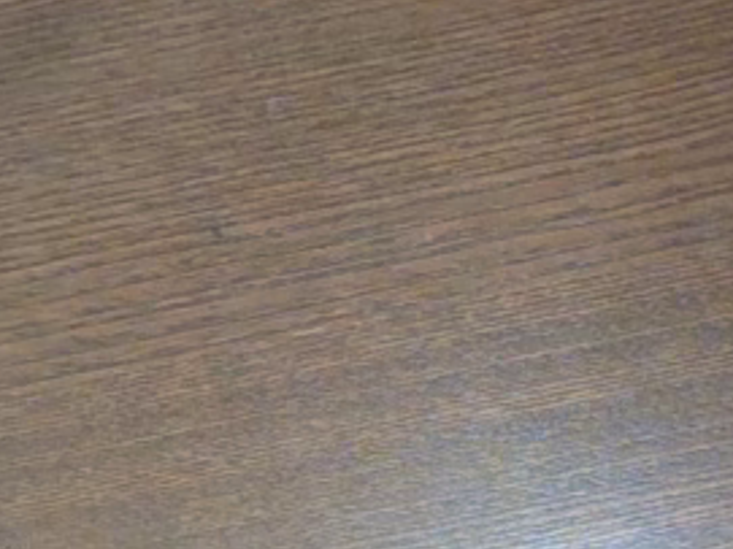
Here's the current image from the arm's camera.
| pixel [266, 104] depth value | 10.1 inches |
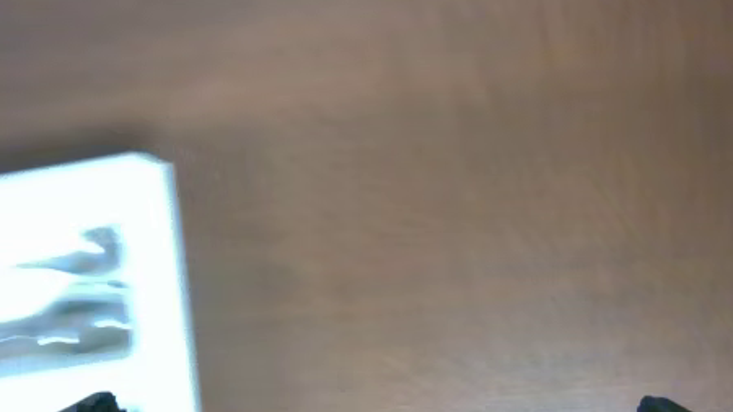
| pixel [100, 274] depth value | 13.8 inches |
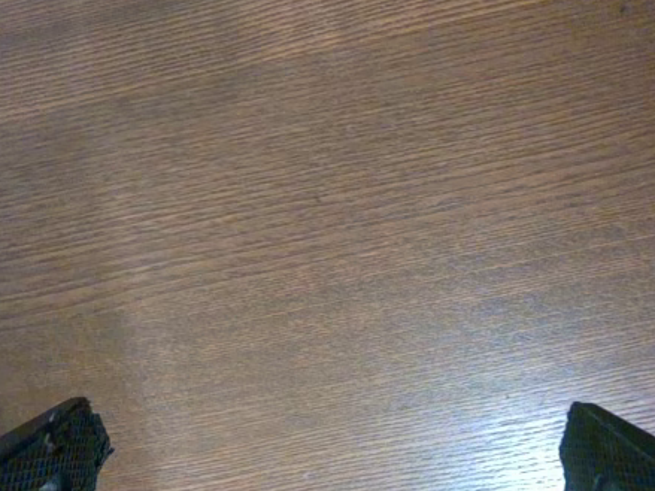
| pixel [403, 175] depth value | 9.9 inches |
